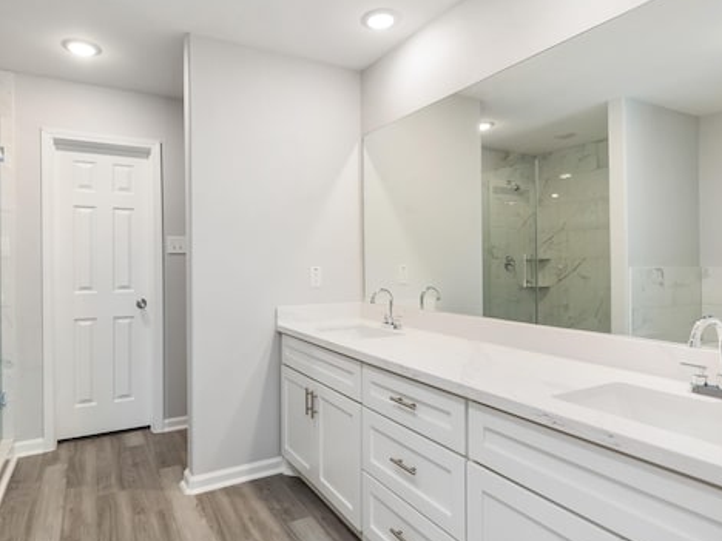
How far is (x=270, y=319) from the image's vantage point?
250 cm

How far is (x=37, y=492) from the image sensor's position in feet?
7.22

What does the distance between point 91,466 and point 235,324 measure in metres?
1.21

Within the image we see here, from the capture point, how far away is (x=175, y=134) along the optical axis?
3.10m

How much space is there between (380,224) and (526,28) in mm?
1232

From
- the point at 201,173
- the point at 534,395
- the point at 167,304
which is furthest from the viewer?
the point at 167,304

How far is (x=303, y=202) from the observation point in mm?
2598

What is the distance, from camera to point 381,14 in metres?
2.18

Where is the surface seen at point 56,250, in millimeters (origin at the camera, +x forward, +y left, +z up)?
(2744, 1950, 128)

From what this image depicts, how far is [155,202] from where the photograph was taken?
118 inches

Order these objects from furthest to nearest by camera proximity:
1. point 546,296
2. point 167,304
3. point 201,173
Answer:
point 167,304 > point 201,173 > point 546,296

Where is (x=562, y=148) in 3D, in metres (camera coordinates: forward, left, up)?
(1.82, -0.76, 0.47)

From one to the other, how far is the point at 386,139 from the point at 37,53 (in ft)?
6.55

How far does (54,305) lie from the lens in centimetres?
272

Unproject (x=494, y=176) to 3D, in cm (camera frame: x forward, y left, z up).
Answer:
(211, -59, 42)

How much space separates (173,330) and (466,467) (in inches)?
92.1

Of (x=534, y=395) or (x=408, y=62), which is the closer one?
(x=534, y=395)

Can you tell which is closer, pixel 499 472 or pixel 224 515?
pixel 499 472

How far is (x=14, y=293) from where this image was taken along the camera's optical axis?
2.59 meters

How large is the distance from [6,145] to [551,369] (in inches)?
121

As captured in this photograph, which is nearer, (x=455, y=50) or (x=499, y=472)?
(x=499, y=472)

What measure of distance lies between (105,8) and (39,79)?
1.05 meters

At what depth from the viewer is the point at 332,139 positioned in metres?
2.70
